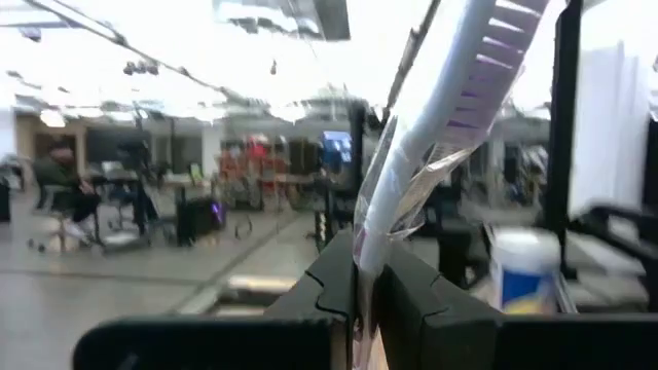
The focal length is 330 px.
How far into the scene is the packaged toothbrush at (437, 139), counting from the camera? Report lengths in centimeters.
Roughly 7.1 cm from the viewpoint.
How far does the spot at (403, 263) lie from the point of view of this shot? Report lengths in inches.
I'd say 3.2 in.
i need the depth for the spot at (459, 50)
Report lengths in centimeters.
About 6.4 cm from the camera.
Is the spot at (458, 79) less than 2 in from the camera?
No.
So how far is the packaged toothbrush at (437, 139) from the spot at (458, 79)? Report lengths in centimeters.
1.2 cm
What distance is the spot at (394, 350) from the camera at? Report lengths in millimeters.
Looks like 77 mm.
